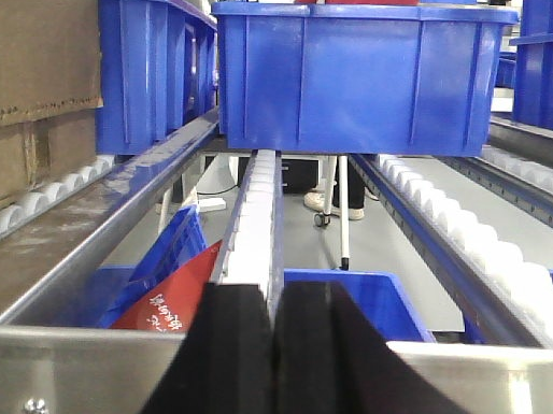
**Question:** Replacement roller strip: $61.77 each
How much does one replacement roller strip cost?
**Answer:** One replacement roller strip costs $61.77.

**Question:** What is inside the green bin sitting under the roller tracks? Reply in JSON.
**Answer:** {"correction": "The bin under the roller tracks is blue, not green", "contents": "a red item"}

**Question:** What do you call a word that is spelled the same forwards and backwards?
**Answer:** A palindrome

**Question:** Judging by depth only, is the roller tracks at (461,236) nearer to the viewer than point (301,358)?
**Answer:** nope

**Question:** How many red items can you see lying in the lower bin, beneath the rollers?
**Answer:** There is one red item in the lower bin.

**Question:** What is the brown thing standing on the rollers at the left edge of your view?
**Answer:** It looks like a cardboard box.

